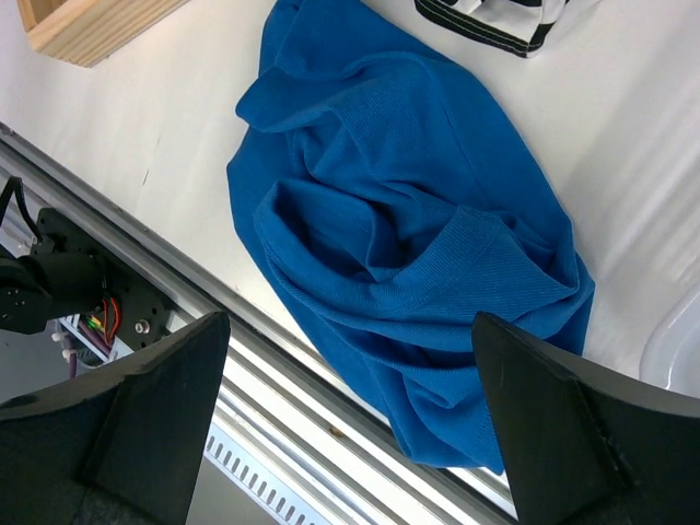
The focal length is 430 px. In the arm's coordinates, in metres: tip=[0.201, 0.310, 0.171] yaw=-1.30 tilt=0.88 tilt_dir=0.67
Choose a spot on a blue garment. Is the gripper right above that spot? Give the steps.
Blue garment: at (397, 212)
Going straight down, the gripper lands at: (428, 287)
Gap right in the picture ≈ -0.031 m
Gap up in the picture ≈ 0.044 m
Picture right, in the arm's axes = (cos(yaw), sin(yaw)) = (cos(-1.30), sin(-1.30)) = (0.267, -0.964)
Picture up, in the arm's axes = (-sin(yaw), cos(yaw)) = (0.964, 0.267)
Move = gap right * picture right + gap up * picture up = -0.031 * (0.267, -0.964) + 0.044 * (0.964, 0.267) = (0.034, 0.042) m
Goal = tip + move = (0.201, 0.310) + (0.034, 0.042) = (0.235, 0.352) m
Distance to move = sqrt(0.034^2 + 0.042^2) = 0.054 m
Lined up (within 0.02 m)? 0.054 >= 0.02, so no
